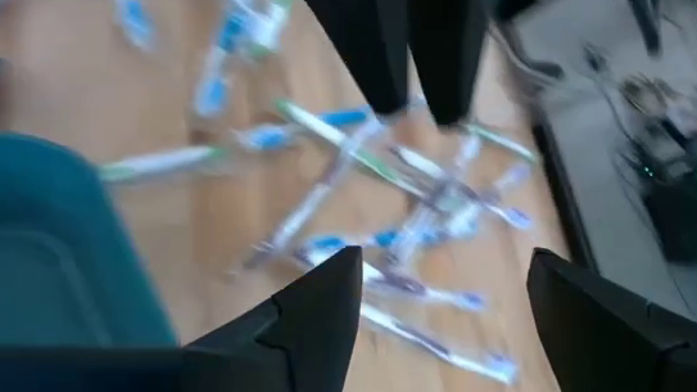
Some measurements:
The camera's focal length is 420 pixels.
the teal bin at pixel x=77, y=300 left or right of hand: Left.
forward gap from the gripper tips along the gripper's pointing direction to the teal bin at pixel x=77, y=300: 8.5 cm.
